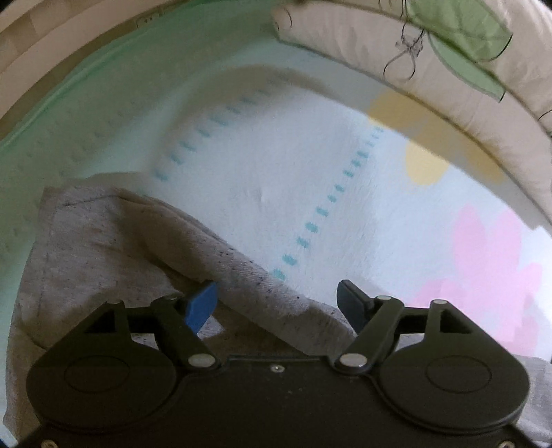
distant one of pixel (x=236, y=332), pixel (x=287, y=111): Pixel (x=287, y=111)
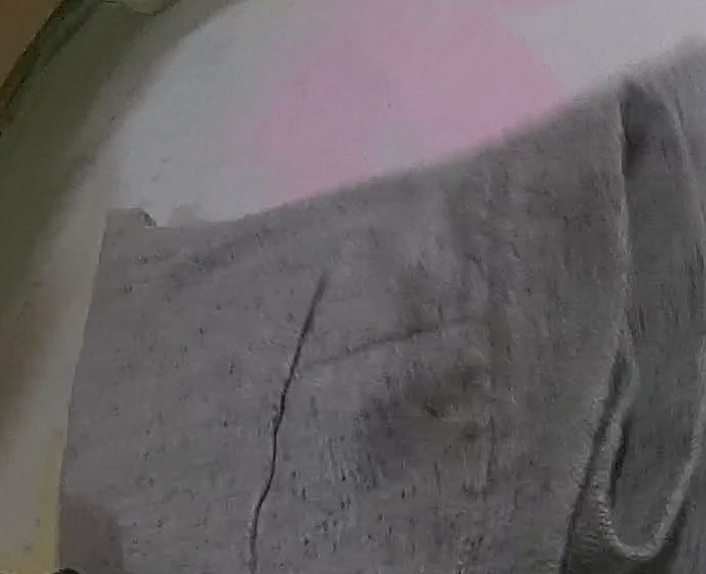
distant one of pixel (x=520, y=120), pixel (x=24, y=229): Pixel (x=24, y=229)
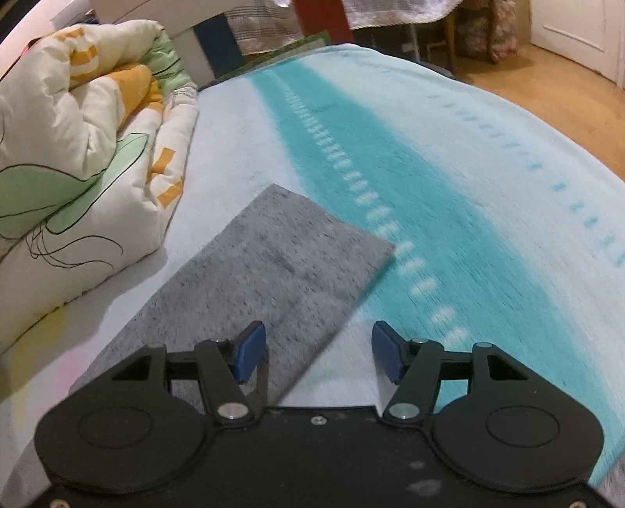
distant one of pixel (x=284, y=201), pixel (x=386, y=394): Pixel (x=284, y=201)
